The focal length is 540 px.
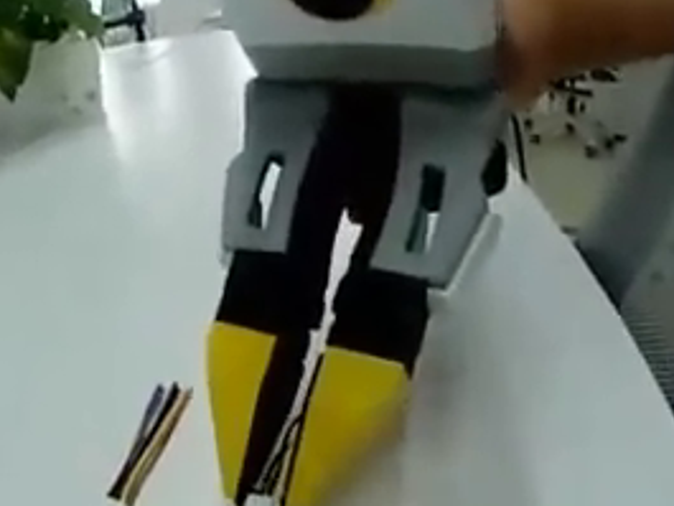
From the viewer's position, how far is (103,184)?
420 mm

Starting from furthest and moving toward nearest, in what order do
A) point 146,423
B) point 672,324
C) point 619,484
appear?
1. point 672,324
2. point 146,423
3. point 619,484

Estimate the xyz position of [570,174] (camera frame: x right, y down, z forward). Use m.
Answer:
(1.332, -0.479, 2.835)

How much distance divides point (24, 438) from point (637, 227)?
32.1cm

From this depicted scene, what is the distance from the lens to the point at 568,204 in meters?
2.458

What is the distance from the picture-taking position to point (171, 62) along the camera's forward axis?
107.1cm

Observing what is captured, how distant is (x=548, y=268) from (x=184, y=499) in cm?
21.9

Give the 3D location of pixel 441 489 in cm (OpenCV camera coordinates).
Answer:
(3.6, 7.4, 16.0)

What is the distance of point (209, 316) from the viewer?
0.247m

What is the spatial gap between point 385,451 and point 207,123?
1.536 feet

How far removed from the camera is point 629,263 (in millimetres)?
273

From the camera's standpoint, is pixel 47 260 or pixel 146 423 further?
pixel 47 260

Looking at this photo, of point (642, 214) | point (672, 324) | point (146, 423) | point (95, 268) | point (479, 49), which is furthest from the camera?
point (95, 268)

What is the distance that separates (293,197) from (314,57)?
4.2 centimetres

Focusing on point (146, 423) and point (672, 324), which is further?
point (672, 324)

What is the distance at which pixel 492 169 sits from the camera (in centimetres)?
15.5

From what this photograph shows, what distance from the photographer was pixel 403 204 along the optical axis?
14.8 centimetres

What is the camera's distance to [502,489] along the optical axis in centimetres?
15.8

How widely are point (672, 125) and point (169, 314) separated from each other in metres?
0.288

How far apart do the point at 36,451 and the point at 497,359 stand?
0.189m

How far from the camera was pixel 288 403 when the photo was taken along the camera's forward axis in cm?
15.1

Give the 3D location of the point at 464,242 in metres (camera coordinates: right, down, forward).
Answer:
(0.034, -0.003, 0.140)

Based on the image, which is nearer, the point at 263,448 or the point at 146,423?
the point at 263,448
